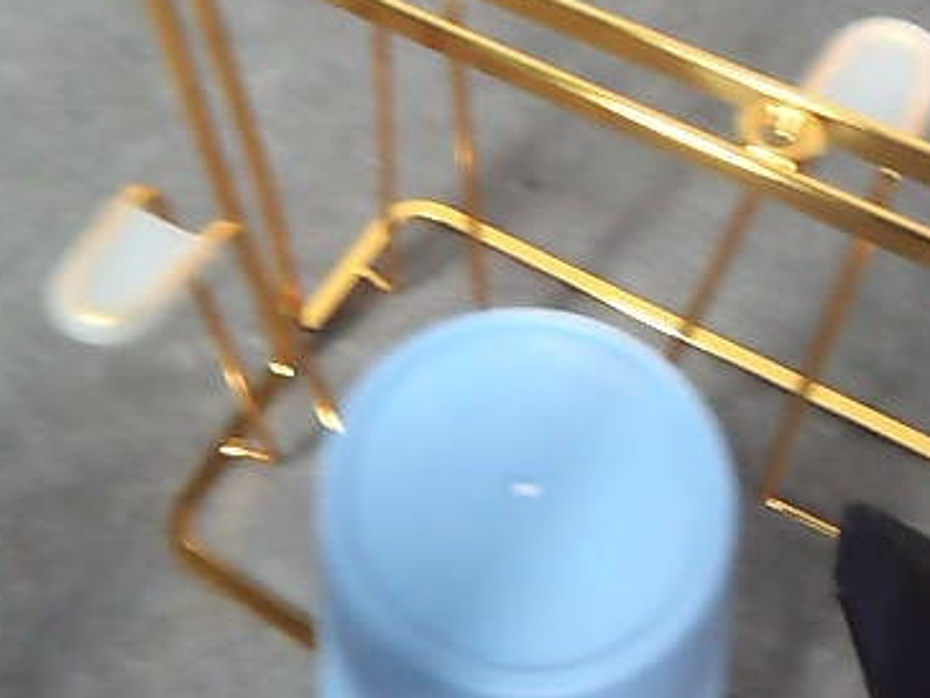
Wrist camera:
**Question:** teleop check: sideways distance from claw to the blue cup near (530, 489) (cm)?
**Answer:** 1.5 centimetres to the right

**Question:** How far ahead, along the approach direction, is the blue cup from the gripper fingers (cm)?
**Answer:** 3.1 centimetres

